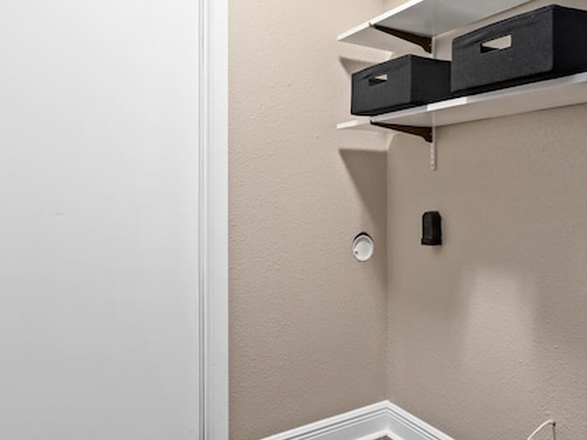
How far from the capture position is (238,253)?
189cm

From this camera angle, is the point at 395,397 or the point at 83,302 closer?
the point at 83,302

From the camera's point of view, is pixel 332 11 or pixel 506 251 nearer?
pixel 506 251

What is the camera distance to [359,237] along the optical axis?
2.14 m

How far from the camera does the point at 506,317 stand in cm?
164

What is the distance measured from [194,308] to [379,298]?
80 centimetres

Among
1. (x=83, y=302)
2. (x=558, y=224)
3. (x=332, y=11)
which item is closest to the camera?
(x=558, y=224)

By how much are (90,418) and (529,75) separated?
1.68 m

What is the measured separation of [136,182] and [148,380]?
2.25 ft

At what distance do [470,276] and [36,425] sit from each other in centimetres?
150

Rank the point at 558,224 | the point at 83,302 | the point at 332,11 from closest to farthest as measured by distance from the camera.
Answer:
the point at 558,224 < the point at 83,302 < the point at 332,11

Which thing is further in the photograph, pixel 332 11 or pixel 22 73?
pixel 332 11

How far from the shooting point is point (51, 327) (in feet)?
5.49

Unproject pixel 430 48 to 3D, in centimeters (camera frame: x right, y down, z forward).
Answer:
(54, -68, 191)

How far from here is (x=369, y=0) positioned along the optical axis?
212 cm

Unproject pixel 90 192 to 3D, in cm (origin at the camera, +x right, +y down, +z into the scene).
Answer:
(-65, -9, 171)

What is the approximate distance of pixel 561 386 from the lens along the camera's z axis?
4.80 feet

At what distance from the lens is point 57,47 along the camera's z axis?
1.64m

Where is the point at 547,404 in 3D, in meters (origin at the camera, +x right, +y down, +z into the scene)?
(0.79, 0.58, 1.51)

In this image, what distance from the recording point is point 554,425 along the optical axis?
1.49 metres

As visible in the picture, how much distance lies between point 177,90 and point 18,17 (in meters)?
0.50

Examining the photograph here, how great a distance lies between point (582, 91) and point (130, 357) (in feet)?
5.35

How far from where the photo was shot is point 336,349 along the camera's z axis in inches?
83.0
